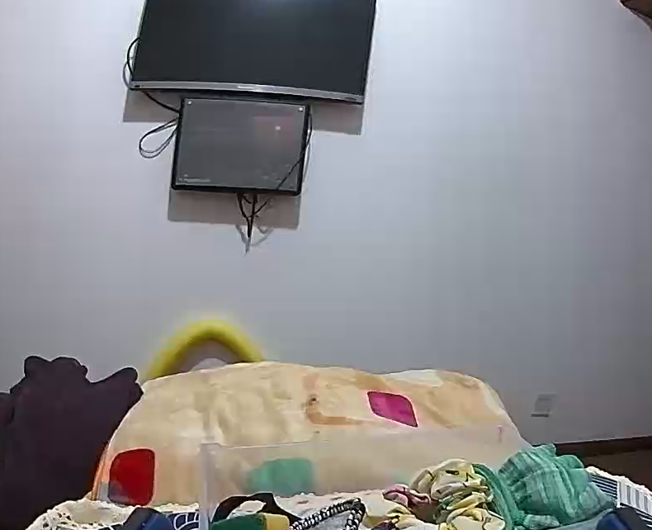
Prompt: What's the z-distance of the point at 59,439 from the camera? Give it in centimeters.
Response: Around 66.0 centimeters.

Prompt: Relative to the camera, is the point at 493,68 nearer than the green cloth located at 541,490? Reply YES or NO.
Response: NO.

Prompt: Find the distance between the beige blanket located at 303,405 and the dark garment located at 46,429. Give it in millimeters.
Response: Around 420 millimeters.

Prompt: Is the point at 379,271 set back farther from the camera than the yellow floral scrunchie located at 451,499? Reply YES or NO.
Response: YES.

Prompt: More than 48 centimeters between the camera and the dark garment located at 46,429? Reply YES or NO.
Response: YES.

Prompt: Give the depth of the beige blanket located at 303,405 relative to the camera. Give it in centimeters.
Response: Around 80.0 centimeters.

